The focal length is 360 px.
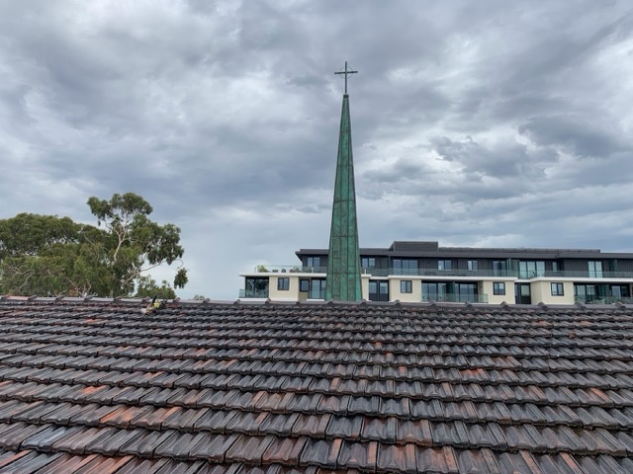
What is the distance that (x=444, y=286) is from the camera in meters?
41.2

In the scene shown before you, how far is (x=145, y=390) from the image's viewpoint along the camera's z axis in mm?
3555

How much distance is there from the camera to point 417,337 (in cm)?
466

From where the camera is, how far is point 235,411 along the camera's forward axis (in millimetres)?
3180

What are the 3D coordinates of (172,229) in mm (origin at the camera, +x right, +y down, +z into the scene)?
(-13207, -681, 33000)

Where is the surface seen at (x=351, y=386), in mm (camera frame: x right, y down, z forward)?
(339, 1448, 3475)

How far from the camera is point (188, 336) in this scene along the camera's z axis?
4.94 m

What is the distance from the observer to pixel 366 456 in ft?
8.42

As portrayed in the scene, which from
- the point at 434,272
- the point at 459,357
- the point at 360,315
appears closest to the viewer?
the point at 459,357

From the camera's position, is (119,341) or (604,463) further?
(119,341)

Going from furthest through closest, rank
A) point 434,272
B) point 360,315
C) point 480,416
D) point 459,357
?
point 434,272, point 360,315, point 459,357, point 480,416

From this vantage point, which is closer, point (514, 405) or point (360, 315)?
point (514, 405)

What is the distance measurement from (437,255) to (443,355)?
39.9m

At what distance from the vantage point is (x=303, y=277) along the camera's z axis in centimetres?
4112

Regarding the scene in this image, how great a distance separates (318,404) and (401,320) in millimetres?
2532

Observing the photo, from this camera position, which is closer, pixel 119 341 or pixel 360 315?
pixel 119 341

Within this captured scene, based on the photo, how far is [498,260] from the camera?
42312mm

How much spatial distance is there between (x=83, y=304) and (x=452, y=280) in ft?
131

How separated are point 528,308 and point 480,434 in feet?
12.5

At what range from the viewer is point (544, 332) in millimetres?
4773

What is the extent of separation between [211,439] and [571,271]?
4825 cm

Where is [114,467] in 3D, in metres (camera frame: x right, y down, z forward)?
(-1.46, 1.67, 2.60)

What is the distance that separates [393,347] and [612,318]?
11.3 feet
